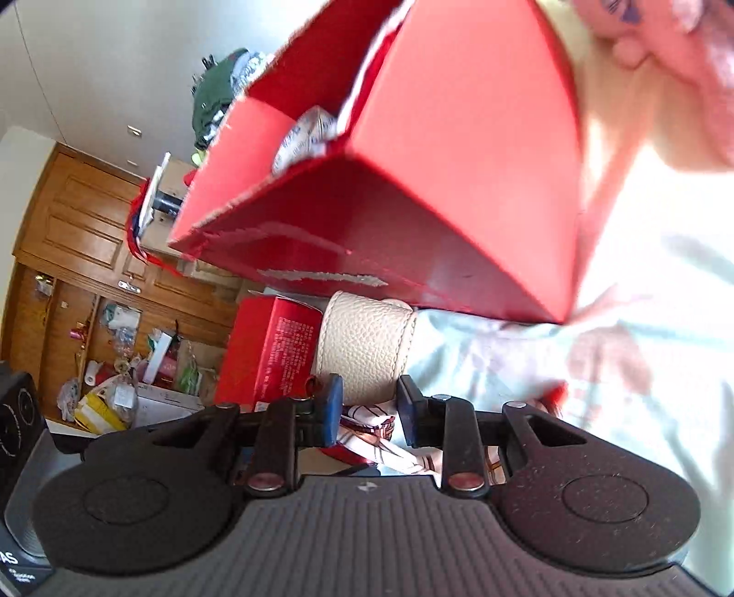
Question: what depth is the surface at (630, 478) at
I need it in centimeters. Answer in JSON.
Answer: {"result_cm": 4.6}

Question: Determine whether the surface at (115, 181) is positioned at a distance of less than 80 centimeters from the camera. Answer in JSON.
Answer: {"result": false}

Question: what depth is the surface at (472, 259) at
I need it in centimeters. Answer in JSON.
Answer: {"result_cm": 9.2}

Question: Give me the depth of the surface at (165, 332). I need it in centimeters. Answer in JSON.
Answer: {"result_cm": 198.7}

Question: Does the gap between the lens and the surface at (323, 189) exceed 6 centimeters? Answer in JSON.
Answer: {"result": true}

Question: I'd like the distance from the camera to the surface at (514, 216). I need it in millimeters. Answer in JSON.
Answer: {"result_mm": 95}

